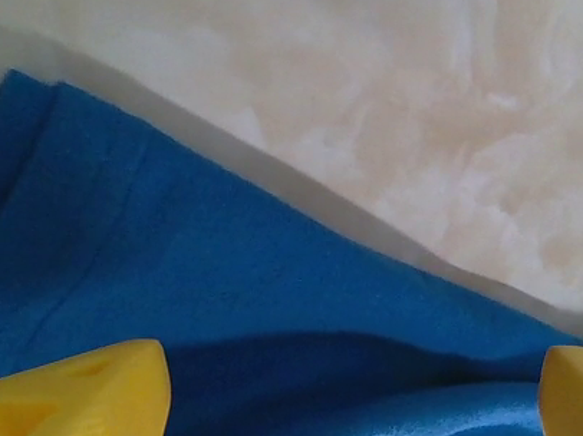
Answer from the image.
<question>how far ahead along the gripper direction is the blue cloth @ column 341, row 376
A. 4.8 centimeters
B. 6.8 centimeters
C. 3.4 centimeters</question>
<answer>A.</answer>
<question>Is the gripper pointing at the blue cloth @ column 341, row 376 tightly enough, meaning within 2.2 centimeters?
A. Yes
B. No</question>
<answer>B.</answer>
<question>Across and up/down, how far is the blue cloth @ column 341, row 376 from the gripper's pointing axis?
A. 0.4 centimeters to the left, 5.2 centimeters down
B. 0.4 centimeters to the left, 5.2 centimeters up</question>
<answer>A.</answer>
